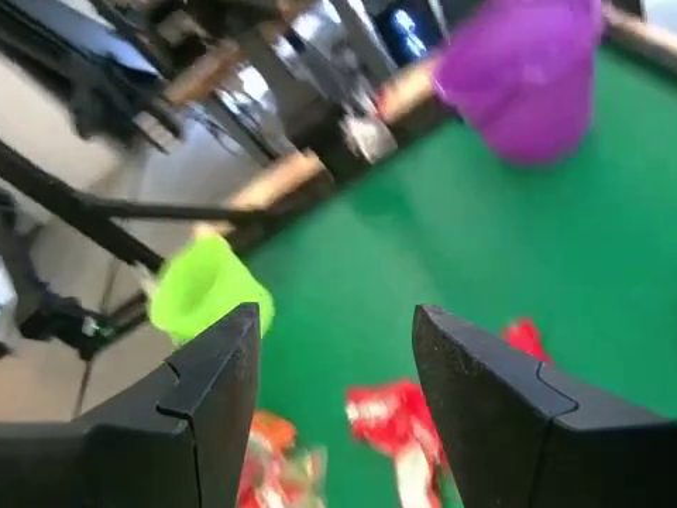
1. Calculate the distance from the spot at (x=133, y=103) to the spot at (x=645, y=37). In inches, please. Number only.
66.4
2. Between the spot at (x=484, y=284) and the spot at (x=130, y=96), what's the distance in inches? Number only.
67.8
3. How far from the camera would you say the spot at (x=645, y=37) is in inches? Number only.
21.7
